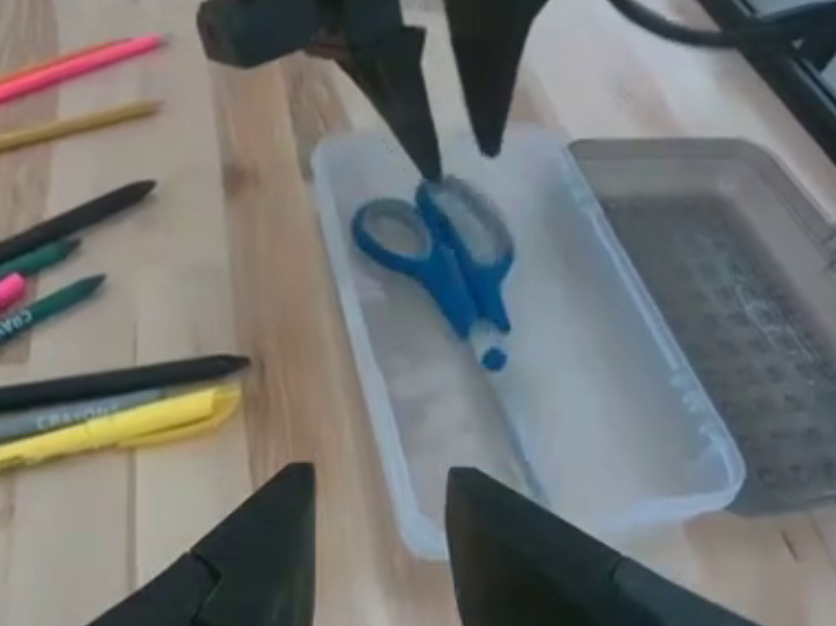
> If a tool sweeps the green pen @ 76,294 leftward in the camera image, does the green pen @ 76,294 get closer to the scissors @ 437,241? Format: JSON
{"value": "no"}
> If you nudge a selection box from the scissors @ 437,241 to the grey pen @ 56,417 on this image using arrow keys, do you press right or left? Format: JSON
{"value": "left"}
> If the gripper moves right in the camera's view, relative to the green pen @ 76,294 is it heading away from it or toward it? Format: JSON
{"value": "away from it"}
